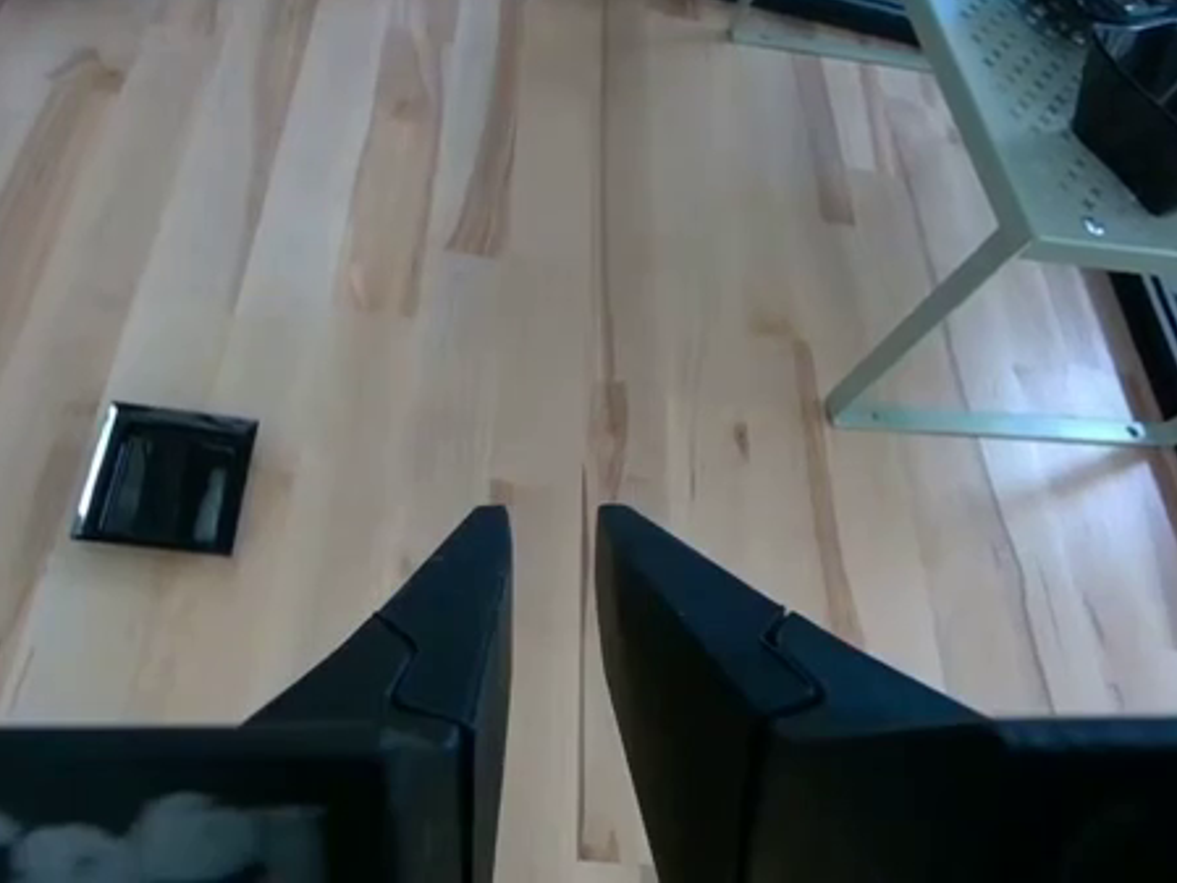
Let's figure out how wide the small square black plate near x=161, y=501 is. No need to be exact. 61 millimeters
